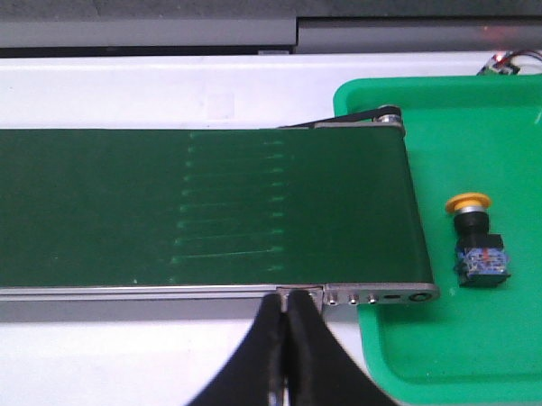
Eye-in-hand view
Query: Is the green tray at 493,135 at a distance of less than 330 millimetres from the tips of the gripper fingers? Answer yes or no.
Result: no
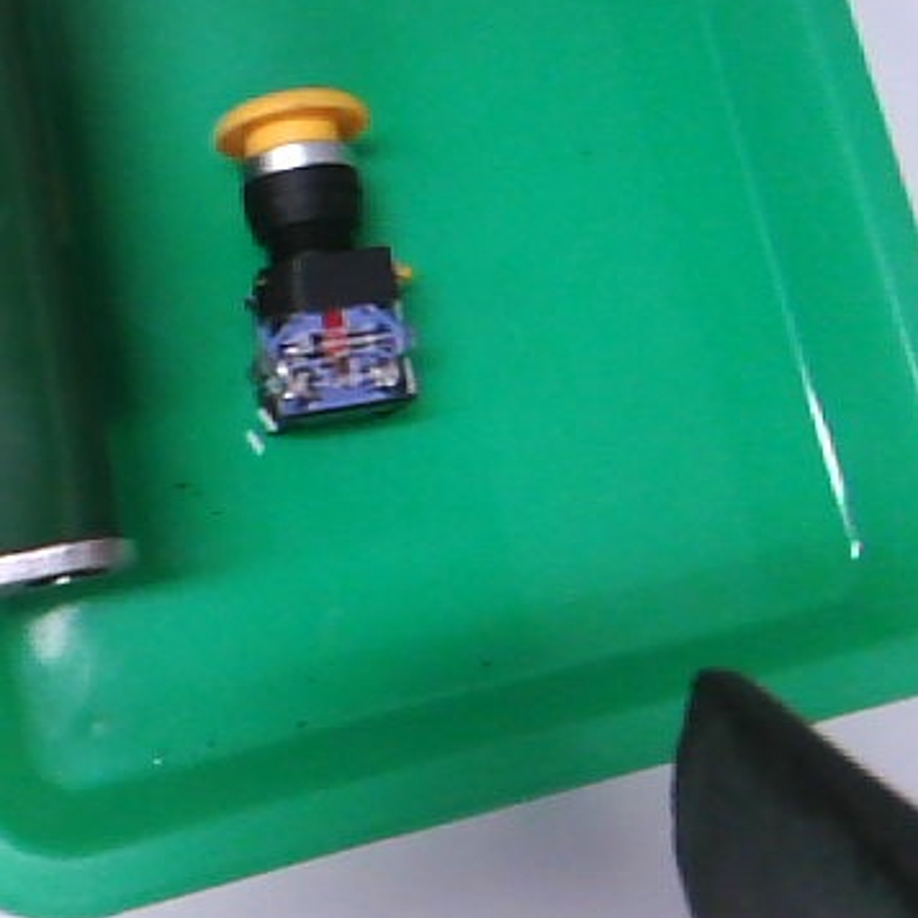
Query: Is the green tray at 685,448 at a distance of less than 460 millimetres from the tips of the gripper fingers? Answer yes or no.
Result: yes
